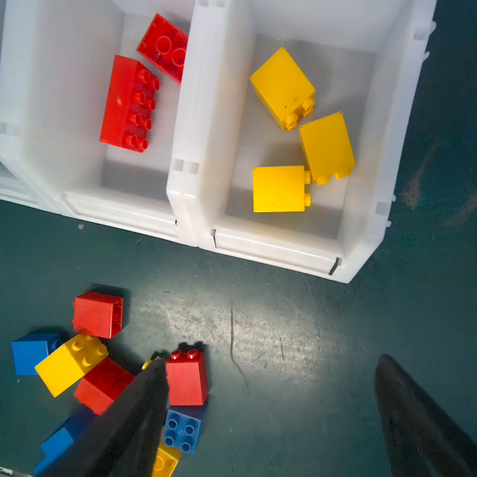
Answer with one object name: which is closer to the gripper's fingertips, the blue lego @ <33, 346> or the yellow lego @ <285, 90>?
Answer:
the yellow lego
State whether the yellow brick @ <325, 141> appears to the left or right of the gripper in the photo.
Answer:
right
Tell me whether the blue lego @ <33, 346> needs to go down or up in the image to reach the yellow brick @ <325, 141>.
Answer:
up
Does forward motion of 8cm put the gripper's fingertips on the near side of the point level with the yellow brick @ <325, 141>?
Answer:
yes
